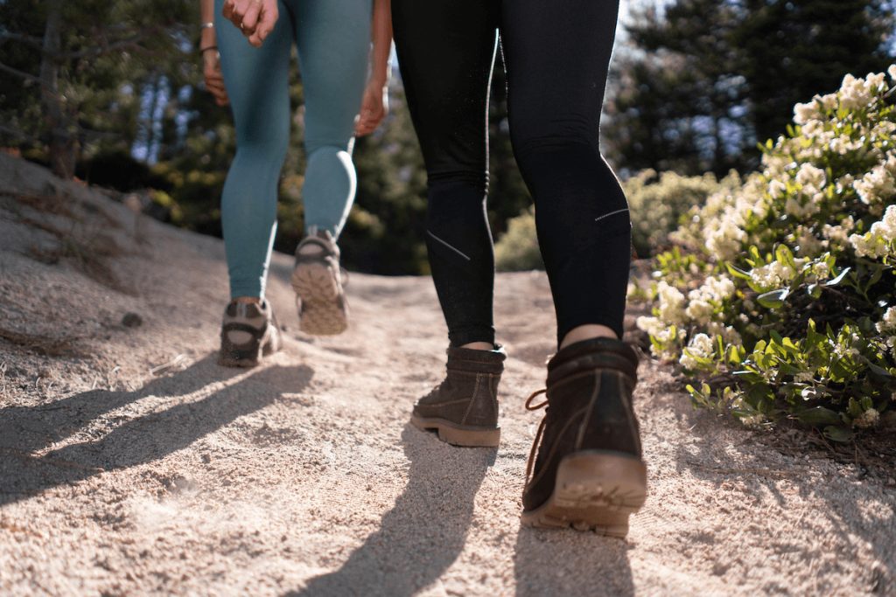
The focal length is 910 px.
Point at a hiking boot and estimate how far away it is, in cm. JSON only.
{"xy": [587, 442], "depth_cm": 79.4}
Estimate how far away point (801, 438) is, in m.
1.042
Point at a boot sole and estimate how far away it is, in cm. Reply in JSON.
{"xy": [593, 494], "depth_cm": 78.4}
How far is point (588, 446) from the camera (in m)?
0.792
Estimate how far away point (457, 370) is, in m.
1.040
